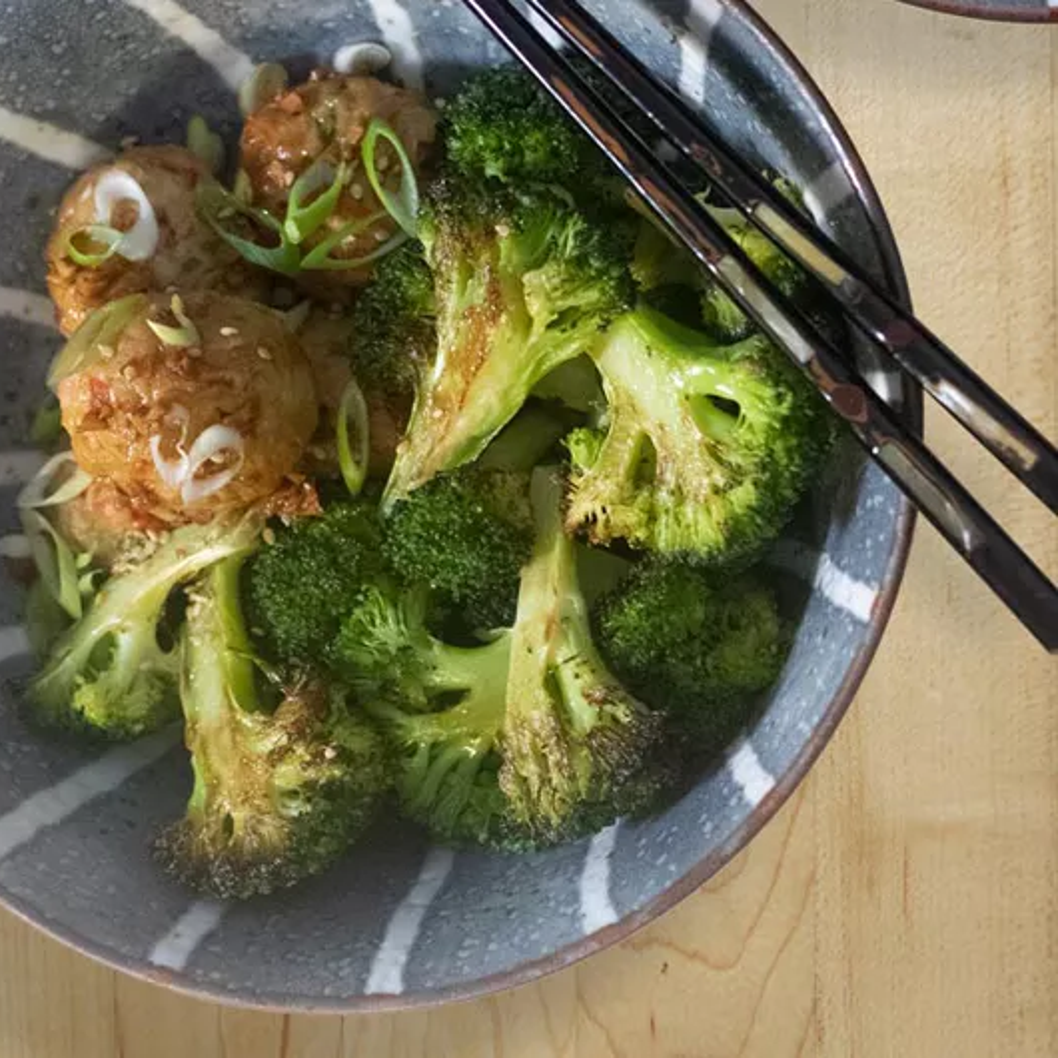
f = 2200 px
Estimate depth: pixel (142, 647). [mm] 372
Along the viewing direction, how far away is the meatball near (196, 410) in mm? 344
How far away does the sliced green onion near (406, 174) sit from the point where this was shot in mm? 356
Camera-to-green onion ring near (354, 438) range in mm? 362
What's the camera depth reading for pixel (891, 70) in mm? 369
